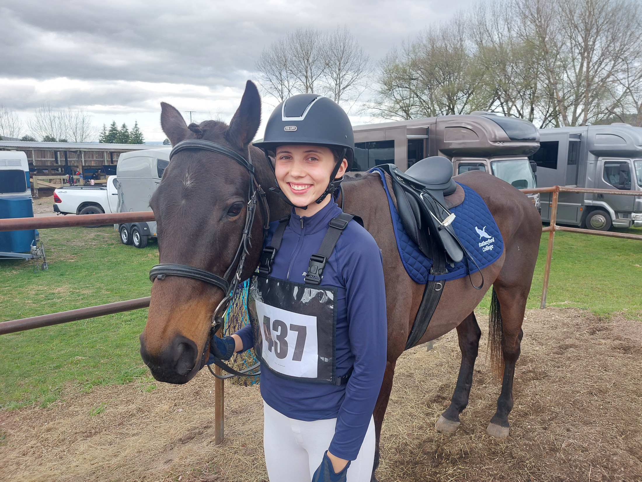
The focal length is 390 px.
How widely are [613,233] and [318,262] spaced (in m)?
6.07

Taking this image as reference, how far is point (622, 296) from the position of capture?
6.43 metres

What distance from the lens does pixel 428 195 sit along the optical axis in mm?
2254

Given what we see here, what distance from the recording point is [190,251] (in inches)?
51.8

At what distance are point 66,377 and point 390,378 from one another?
3518mm

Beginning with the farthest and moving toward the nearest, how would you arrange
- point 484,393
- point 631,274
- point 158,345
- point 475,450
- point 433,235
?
1. point 631,274
2. point 484,393
3. point 475,450
4. point 433,235
5. point 158,345

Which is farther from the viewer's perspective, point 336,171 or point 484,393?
point 484,393

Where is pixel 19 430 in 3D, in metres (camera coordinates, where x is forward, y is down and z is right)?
(2.90, 1.40, -2.23)

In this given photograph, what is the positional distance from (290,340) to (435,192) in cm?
149

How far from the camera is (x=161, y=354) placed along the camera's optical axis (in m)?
1.18

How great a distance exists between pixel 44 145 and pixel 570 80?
30584 millimetres

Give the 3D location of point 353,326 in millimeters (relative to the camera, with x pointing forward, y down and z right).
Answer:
(1221, 265, 100)

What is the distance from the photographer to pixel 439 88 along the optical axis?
74.2ft

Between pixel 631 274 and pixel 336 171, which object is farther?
pixel 631 274

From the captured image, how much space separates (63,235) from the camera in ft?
44.1

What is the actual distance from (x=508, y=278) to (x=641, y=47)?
22.9 metres

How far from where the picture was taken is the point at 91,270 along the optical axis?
8789mm

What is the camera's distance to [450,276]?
7.36 ft

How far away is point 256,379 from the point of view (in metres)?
2.17

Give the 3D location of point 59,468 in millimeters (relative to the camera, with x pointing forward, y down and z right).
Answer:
(2463, 1426, -1646)

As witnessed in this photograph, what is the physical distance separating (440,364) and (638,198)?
10743 mm

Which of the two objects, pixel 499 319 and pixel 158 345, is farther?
pixel 499 319

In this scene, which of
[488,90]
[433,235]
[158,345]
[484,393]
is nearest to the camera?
[158,345]
